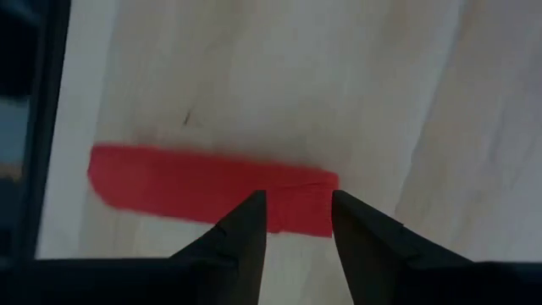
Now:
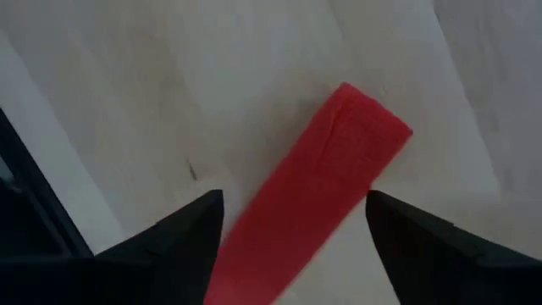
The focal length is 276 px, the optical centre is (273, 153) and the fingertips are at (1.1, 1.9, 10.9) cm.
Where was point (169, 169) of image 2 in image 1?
[173, 100]
